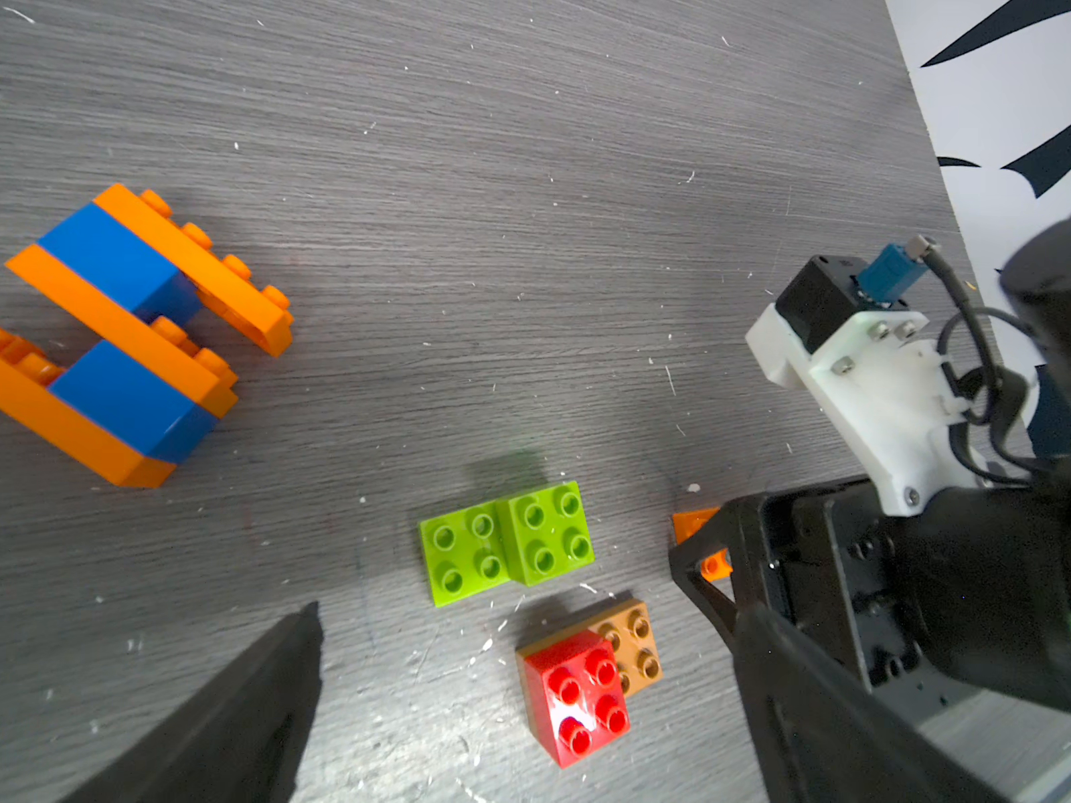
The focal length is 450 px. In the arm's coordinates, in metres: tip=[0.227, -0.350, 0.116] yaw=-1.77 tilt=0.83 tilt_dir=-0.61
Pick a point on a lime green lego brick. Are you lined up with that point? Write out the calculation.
Lime green lego brick: pixel (462, 542)
Spot straight below the gripper: (420, 586)
Gap right in the image ≈ 0.014 m
Gap up in the image ≈ 0.016 m
Image right, in the arm's axes = (cos(yaw), sin(yaw)) = (cos(-1.77), sin(-1.77)) = (-0.198, -0.980)
Image up, in the arm's axes = (-sin(yaw), cos(yaw)) = (0.980, -0.198)
Move = gap right × image right + gap up × image up = 0.014 × (-0.198, -0.980) + 0.016 × (0.980, -0.198) = (0.013, -0.017) m
Goal = tip + move = (0.227, -0.350) + (0.013, -0.017) = (0.240, -0.367) m
Length of the move = √(0.013² + (-0.017)²) = 0.021 m
Lined up (within 0.02 m)? 0.021 ≥ 0.02, so no
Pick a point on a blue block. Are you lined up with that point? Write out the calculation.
Blue block: pixel (110, 389)
Spot straight below the gripper: (420, 586)
Gap right in the image ≈ -0.103 m
Gap up in the image ≈ 0.060 m
Image right, in the arm's axes = (cos(yaw), sin(yaw)) = (cos(-1.77), sin(-1.77)) = (-0.198, -0.980)
Image up, in the arm's axes = (-sin(yaw), cos(yaw)) = (0.980, -0.198)
Move = gap right × image right + gap up × image up = -0.103 × (-0.198, -0.980) + 0.060 × (0.980, -0.198) = (0.079, 0.089) m
Goal = tip + move = (0.227, -0.350) + (0.079, 0.089) = (0.306, -0.261) m
Length of the move = √(0.079² + 0.089²) = 0.119 m
Lined up (within 0.02 m)? 0.119 ≥ 0.02, so no
